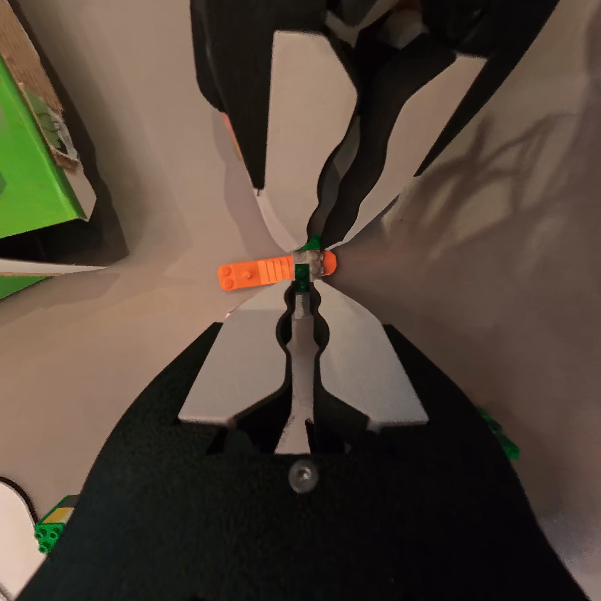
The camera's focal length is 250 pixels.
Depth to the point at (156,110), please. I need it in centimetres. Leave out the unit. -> 15.2
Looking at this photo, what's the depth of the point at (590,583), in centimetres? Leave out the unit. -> 18.4
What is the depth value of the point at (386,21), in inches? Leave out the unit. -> 3.2
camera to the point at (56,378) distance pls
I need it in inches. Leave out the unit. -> 7.1
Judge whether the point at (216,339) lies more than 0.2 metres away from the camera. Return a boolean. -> false
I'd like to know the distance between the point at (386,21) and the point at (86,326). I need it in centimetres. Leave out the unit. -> 22.5
